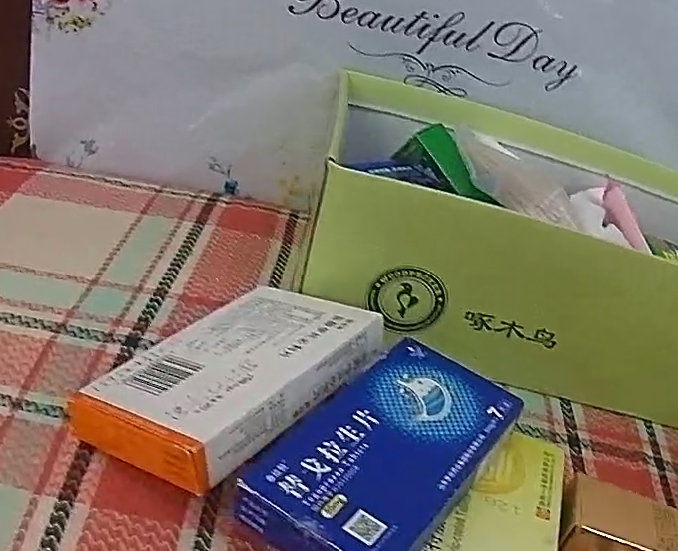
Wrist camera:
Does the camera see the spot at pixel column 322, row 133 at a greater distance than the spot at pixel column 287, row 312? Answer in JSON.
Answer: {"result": true}
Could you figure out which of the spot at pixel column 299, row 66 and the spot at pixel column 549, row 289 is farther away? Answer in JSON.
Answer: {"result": "spot at pixel column 299, row 66"}
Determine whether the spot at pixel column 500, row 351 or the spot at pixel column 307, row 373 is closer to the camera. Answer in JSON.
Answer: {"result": "spot at pixel column 307, row 373"}
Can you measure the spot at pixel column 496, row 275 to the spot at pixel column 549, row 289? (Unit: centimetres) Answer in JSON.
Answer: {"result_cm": 2.5}
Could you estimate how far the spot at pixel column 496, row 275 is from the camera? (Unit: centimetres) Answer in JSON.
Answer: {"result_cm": 31.8}
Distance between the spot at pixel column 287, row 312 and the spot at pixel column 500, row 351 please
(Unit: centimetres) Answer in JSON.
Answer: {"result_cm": 10.4}
